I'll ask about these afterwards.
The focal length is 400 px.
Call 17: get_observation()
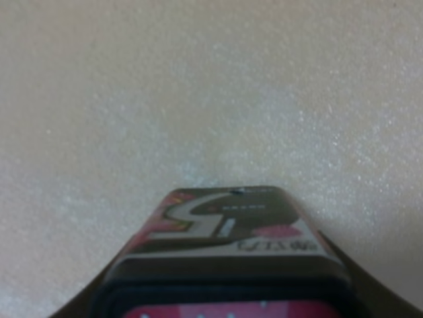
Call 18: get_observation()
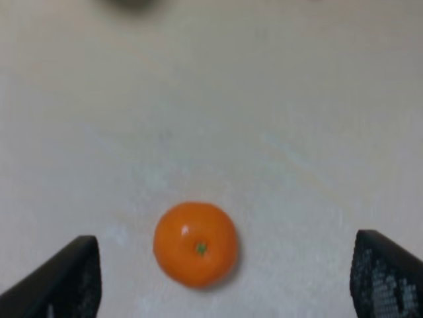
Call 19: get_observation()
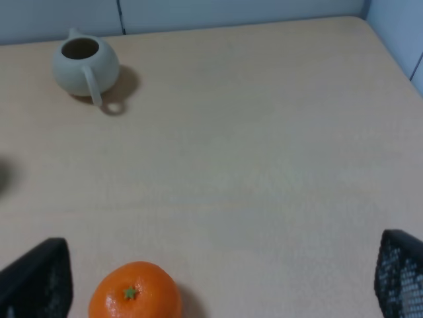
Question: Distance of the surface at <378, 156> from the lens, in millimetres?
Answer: Around 480 millimetres

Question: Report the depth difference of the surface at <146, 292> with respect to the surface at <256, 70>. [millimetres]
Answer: Around -257 millimetres

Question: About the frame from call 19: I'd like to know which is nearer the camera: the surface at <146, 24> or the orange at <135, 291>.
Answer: The orange at <135, 291>

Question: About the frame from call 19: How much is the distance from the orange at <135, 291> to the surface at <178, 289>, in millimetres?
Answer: Around 42 millimetres

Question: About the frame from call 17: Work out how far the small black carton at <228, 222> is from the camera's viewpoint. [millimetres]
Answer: Around 103 millimetres

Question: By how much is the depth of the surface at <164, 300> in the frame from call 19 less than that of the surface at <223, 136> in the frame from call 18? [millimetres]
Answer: 61 millimetres

